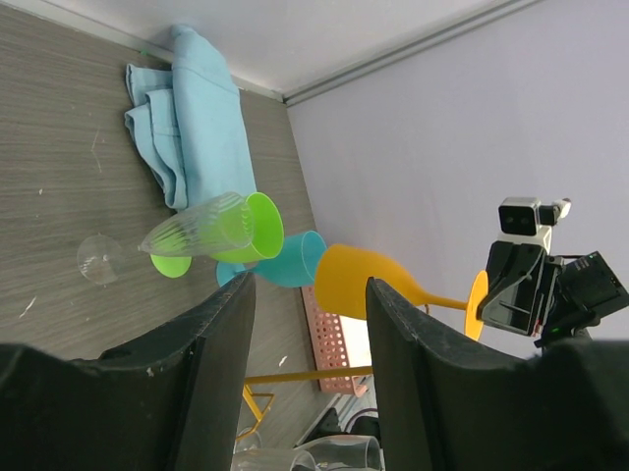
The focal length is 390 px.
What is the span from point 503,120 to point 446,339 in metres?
0.874

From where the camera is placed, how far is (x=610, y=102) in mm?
742

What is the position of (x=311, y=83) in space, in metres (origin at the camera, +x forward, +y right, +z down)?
(0.971, -0.010, -0.387)

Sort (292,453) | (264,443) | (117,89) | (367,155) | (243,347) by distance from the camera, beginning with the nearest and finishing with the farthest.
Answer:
(243,347), (292,453), (117,89), (264,443), (367,155)

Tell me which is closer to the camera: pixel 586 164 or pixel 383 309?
pixel 383 309

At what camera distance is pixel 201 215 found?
0.356m

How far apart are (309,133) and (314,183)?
13.1 cm

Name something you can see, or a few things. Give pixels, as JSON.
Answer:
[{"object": "orange glass", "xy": [344, 279]}]

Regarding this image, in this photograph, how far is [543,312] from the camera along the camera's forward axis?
0.420 metres

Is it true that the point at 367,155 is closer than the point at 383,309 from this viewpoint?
No

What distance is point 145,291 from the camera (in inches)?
19.65

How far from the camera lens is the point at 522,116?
80.8cm

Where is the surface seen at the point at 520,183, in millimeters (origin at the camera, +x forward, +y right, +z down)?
(824, 442, -116)

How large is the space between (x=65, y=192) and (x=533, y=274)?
0.532 metres

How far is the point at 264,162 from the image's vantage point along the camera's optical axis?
0.829 meters

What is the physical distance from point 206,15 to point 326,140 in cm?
46.3

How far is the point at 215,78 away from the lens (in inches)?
24.21

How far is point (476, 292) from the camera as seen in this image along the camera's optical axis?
1.241ft
